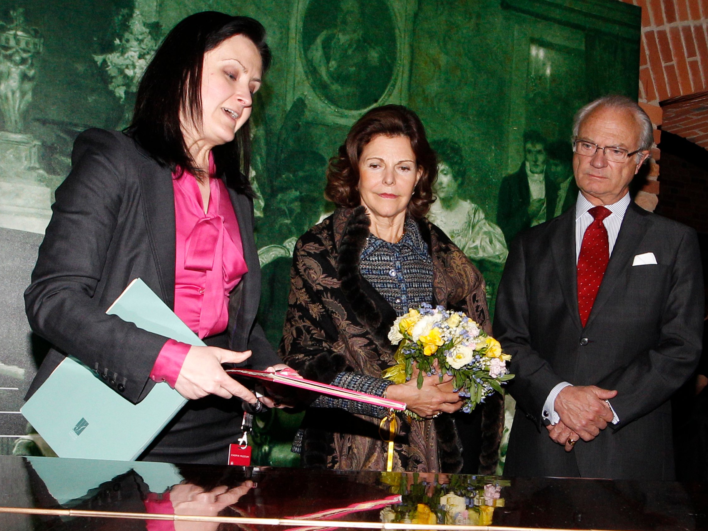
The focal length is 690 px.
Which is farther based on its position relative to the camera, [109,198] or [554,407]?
[554,407]

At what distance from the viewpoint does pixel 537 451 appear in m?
2.87

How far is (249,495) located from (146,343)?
51cm

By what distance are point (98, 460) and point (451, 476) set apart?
2.61 feet

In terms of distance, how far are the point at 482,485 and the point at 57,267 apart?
112 centimetres

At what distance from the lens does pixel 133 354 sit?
1.64m

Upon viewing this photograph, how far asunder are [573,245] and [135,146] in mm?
1956

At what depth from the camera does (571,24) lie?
524 centimetres

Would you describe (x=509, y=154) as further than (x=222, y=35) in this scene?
Yes

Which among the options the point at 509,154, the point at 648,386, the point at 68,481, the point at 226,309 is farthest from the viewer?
the point at 509,154

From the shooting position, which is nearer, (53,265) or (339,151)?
(53,265)

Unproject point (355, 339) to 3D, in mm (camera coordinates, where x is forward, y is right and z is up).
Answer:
(2750, 6, -295)

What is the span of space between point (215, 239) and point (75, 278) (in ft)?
1.62

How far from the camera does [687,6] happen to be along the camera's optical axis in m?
5.39

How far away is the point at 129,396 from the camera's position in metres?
1.67

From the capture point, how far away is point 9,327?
3.41 m

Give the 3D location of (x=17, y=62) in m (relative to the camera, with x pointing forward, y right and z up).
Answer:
(3.44, -1.67, 1.01)

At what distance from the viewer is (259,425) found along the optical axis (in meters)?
4.05

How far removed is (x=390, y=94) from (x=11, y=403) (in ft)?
9.48

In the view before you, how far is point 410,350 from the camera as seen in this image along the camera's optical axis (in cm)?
250

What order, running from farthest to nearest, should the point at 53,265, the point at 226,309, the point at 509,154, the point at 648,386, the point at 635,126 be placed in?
the point at 509,154, the point at 635,126, the point at 648,386, the point at 226,309, the point at 53,265

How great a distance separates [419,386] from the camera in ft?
8.26

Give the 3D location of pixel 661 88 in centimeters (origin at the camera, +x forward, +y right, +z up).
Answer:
(552, 244, 140)
